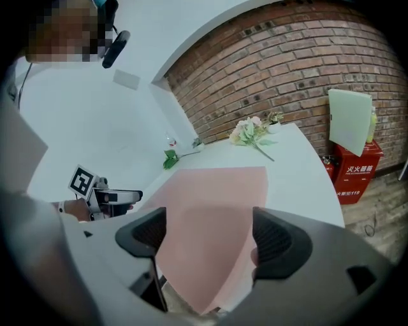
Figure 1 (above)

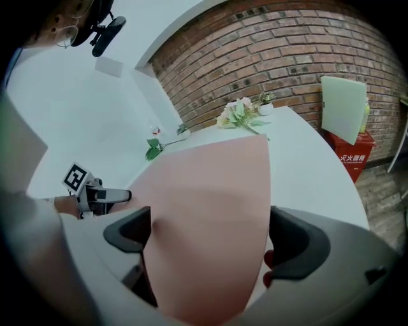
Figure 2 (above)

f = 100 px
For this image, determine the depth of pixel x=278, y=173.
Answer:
Looks like 142 mm.
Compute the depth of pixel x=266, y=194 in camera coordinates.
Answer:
The camera is 78 mm from pixel x=266, y=194.
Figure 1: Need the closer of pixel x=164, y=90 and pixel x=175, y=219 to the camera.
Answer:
Closer: pixel x=175, y=219
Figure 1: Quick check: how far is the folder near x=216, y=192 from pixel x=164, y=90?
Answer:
It's about 936 mm.
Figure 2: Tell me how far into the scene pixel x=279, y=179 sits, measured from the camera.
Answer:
133 mm or so.
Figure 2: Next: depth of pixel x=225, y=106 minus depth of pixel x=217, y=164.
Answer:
478 mm.
